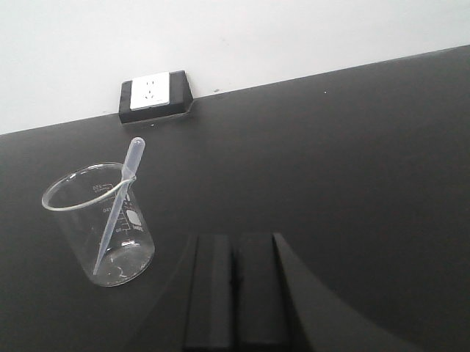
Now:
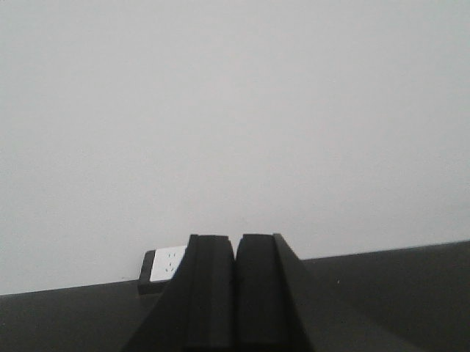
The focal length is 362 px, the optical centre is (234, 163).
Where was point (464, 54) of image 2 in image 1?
out of view
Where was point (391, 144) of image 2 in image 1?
out of view
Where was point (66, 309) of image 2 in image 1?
[48, 140]
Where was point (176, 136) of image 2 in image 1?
out of view
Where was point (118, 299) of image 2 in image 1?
[100, 128]
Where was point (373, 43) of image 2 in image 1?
out of view
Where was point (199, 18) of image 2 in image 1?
out of view
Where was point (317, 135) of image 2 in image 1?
out of view
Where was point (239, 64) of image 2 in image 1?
out of view
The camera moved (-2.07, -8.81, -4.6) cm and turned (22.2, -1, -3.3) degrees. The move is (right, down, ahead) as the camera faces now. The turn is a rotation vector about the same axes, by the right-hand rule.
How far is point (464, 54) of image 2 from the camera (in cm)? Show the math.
Same point in image 1: out of view, so can't triangulate
Depth ≈ 79.1 cm
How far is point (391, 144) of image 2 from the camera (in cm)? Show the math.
Same point in image 1: out of view, so can't triangulate
Depth ≈ 82.6 cm
